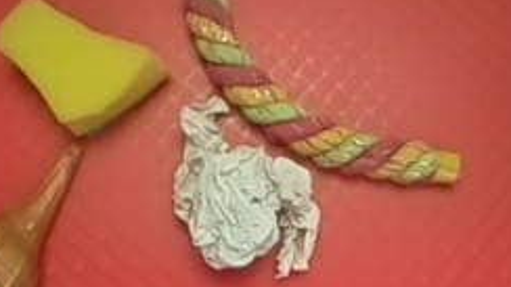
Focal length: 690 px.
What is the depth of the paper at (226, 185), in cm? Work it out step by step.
Physical size ≈ 5.2 cm
Endpoints: (174, 180), (310, 193)
Size in pixels = √((310 - 174)² + (193 - 180)²) = 137 px
Distance = focal length × physical size / size in pixels = 690 × 5.2 / 137 = 26.2 cm
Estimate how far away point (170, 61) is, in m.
0.289
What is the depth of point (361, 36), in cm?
29.2
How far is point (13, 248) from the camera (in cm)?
26.1
